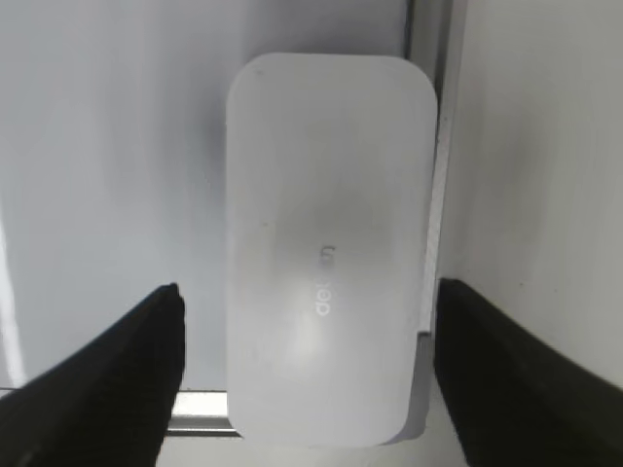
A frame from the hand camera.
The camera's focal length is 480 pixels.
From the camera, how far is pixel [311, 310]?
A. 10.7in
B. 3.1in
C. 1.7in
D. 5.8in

D

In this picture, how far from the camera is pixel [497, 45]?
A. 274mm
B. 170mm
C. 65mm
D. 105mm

B

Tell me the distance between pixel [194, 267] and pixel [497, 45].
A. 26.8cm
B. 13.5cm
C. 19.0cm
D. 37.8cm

B

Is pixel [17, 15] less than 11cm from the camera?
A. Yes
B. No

B

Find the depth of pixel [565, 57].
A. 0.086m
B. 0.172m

B

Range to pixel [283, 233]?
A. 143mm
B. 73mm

A

